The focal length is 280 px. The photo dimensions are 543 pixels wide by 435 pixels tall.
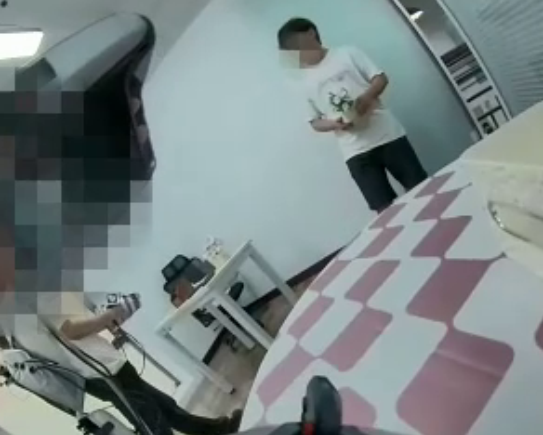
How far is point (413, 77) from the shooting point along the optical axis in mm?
1825

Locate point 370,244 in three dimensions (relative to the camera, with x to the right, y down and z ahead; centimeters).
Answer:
(17.8, 4.5, 48.4)

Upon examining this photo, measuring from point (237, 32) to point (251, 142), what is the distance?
895 millimetres

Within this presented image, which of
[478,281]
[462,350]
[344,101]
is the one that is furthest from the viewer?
[344,101]

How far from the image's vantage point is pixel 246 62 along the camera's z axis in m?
2.249

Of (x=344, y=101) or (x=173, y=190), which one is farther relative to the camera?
(x=173, y=190)

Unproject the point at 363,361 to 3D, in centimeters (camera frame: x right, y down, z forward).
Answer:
(8.7, 13.7, 23.6)

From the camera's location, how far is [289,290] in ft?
6.657

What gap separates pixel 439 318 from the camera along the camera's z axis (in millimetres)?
209

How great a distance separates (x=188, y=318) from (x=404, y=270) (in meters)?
2.951

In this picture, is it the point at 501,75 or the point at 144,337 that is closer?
the point at 501,75

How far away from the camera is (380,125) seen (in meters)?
1.625

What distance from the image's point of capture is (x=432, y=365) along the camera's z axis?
0.172 metres

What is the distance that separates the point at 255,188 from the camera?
8.590ft

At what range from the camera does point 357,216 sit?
7.754ft

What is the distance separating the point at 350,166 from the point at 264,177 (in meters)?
0.954

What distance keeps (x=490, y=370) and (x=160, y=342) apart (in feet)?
10.791

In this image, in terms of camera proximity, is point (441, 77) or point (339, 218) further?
point (339, 218)

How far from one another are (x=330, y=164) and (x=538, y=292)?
7.276 ft

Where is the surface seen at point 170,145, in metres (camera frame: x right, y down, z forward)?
(-0.984, -0.710, 2.790)

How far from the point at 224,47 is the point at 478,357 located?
2656 mm

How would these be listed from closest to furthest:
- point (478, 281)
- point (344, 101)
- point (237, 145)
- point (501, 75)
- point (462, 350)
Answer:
point (462, 350) → point (478, 281) → point (501, 75) → point (344, 101) → point (237, 145)

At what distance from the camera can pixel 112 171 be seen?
189 mm
